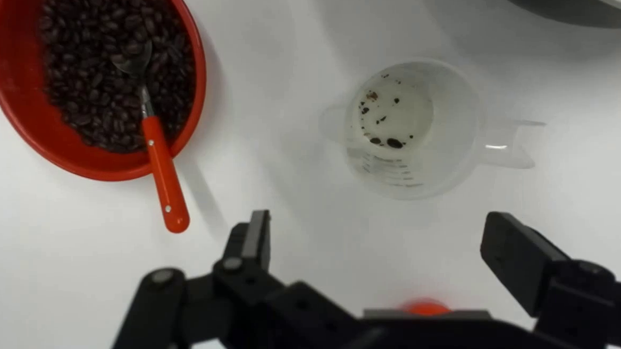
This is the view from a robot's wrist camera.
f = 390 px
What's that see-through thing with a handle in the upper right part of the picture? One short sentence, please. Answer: It's a clear plastic measuring cup with a few dark bits at the bottom.
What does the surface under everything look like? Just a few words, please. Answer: A plain white surface
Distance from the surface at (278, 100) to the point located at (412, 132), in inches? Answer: ~4.3 in
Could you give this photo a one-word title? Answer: Beans
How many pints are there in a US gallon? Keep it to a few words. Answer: Eight pints
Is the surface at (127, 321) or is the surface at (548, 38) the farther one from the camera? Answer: The surface at (548, 38)
